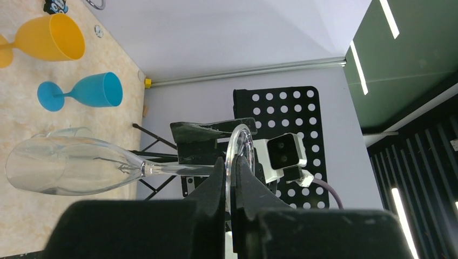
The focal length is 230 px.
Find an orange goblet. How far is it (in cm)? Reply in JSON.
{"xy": [48, 38], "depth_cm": 40.3}
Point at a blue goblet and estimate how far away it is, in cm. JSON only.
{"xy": [89, 91], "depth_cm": 53.1}
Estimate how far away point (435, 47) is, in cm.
131.1
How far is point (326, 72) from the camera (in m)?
1.064
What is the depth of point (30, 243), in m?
0.493
